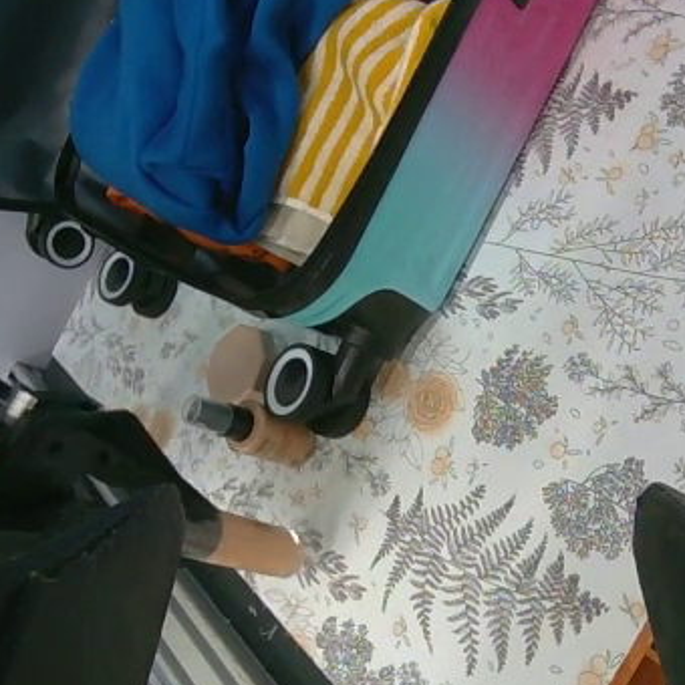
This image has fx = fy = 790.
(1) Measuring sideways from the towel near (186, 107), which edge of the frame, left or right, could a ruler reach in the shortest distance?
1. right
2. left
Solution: 2
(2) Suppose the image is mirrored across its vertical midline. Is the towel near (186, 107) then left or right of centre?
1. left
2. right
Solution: 2
